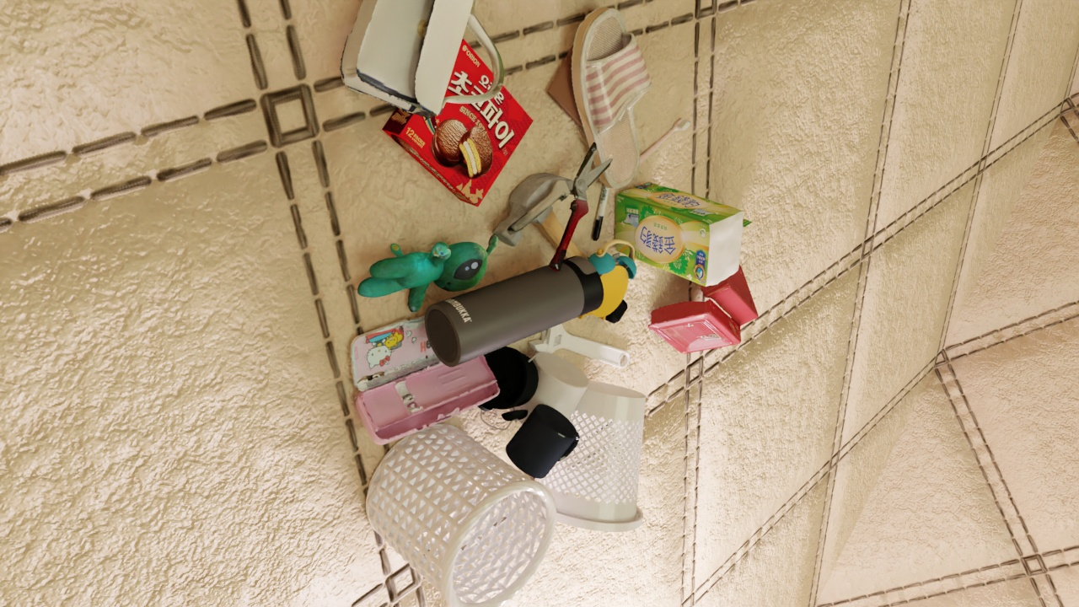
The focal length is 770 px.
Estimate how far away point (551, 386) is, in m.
1.110
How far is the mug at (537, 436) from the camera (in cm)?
110.1
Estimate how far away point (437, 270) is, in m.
0.918
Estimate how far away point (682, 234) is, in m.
1.130
